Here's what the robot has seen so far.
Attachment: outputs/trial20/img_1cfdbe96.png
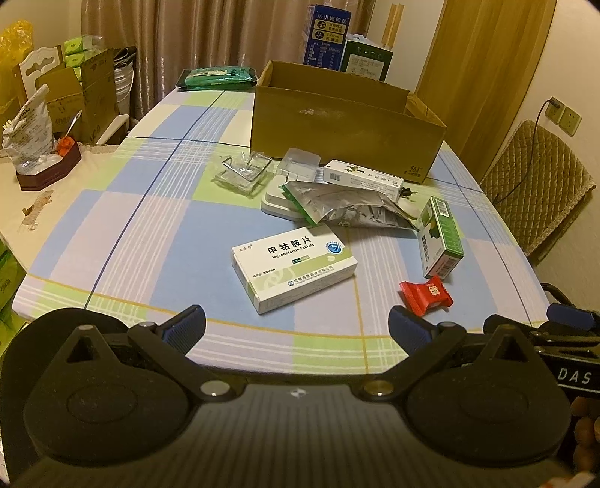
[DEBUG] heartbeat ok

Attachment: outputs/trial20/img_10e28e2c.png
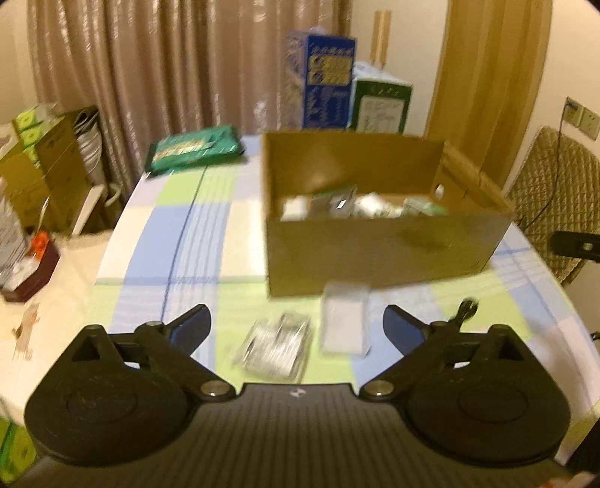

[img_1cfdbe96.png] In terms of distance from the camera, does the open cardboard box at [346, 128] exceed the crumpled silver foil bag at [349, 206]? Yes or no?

Yes.

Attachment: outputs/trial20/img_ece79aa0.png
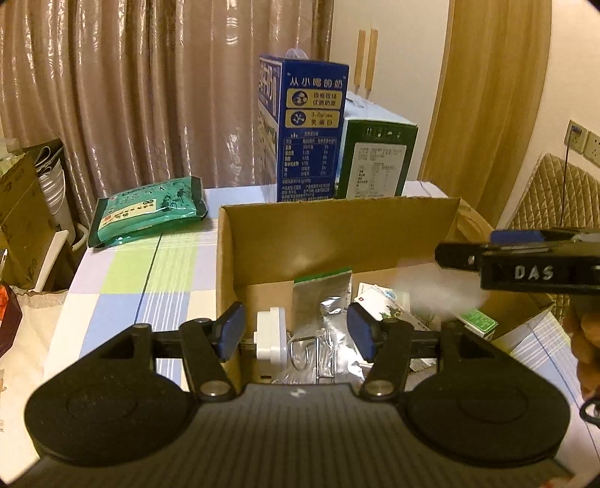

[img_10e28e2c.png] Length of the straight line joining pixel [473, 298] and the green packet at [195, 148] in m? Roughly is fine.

Approx. 0.57 m.

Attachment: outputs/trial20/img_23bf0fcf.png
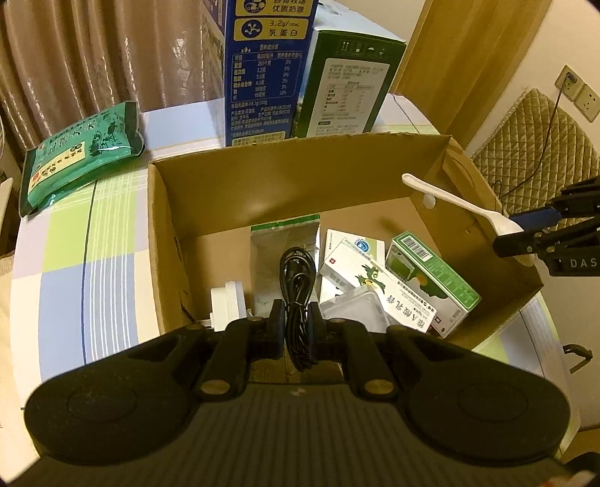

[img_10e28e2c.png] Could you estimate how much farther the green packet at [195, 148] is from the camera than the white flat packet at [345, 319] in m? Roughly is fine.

Approx. 0.20 m.

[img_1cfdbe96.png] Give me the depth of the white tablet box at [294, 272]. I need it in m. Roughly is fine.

Approx. 0.28 m.

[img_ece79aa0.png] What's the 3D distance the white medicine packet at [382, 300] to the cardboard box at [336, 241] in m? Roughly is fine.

Approx. 0.10 m.

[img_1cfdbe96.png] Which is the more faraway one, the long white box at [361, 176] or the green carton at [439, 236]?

The long white box.

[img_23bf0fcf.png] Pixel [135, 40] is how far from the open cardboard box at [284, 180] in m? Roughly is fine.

Approx. 1.11 m.

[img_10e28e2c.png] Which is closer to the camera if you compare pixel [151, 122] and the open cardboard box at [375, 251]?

The open cardboard box at [375, 251].

